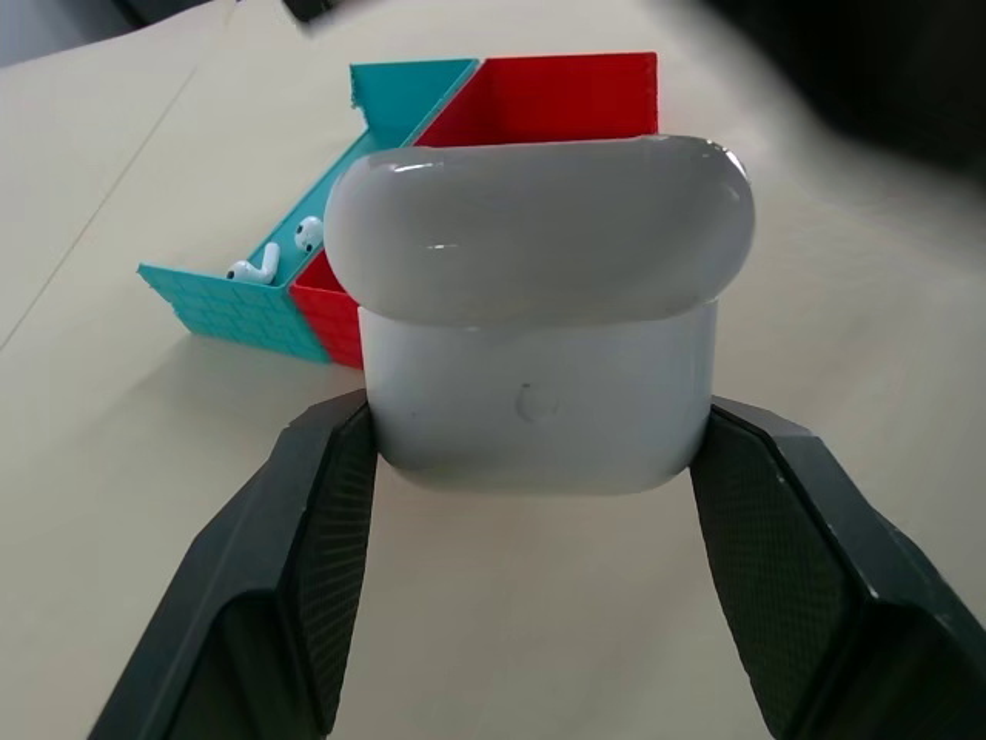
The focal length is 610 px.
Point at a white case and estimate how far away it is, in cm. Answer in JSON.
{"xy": [543, 326], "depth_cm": 8.1}
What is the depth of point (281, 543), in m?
0.06
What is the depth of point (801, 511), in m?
0.07
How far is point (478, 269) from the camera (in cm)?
7.7
